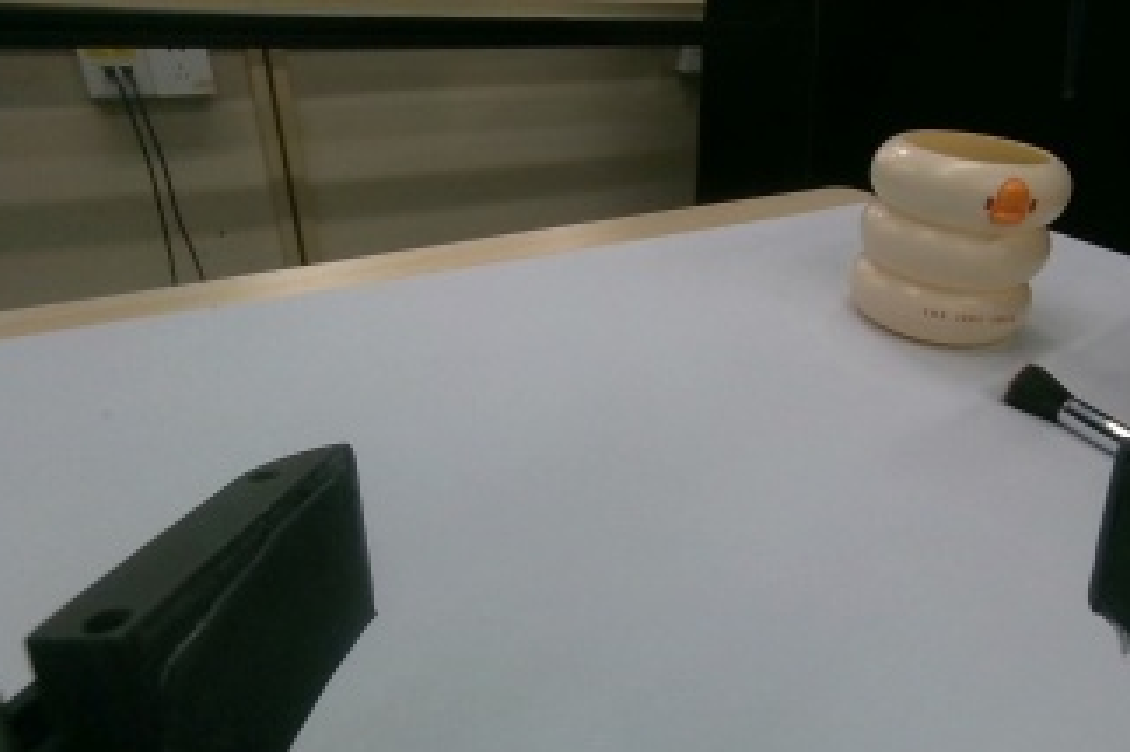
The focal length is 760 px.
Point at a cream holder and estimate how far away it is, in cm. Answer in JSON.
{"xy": [960, 239], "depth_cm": 38.6}
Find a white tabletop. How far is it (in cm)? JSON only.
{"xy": [613, 456], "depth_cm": 30.9}
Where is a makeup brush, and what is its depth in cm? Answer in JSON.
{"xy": [1068, 410], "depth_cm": 35.0}
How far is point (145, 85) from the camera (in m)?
1.176
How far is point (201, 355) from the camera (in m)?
0.354
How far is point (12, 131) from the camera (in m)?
1.113
